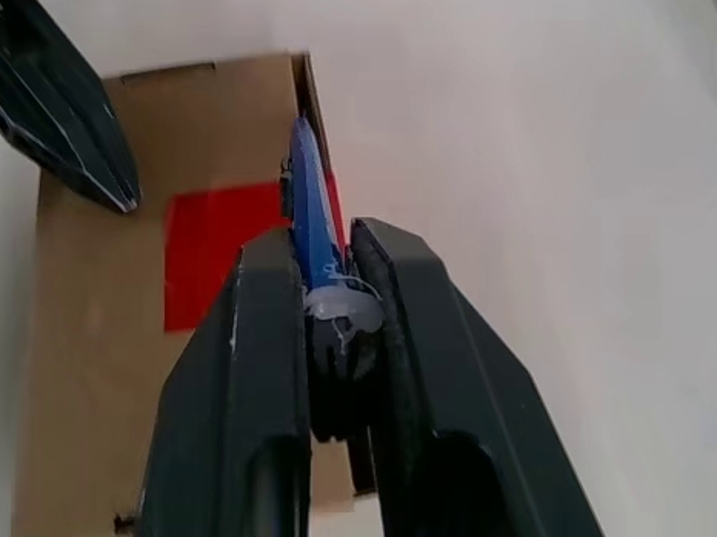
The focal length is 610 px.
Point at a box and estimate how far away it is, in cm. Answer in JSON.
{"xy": [126, 283], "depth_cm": 18.3}
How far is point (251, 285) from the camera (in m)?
0.07
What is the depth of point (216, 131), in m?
0.20
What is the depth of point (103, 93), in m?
0.19
